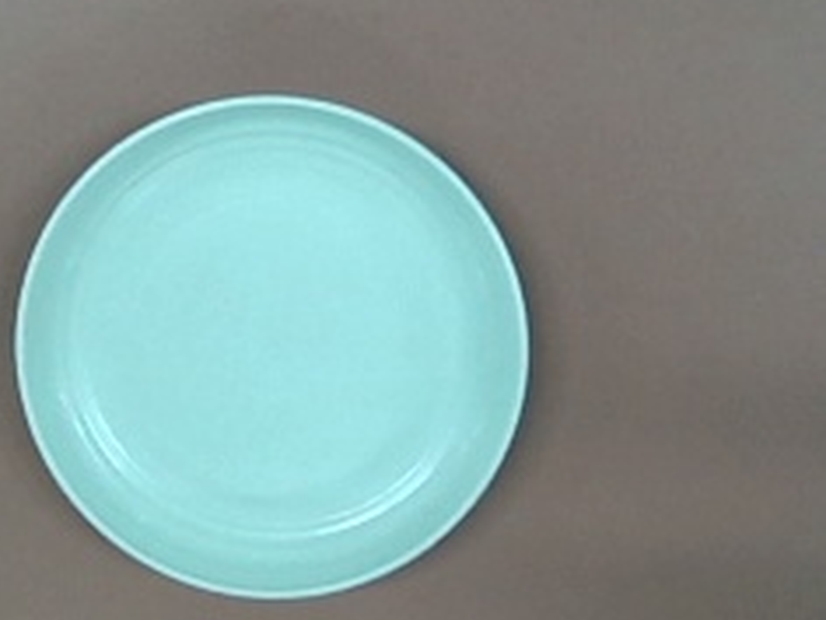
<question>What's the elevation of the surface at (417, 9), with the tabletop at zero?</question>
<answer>0.0cm</answer>
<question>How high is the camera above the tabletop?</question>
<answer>53.7cm</answer>
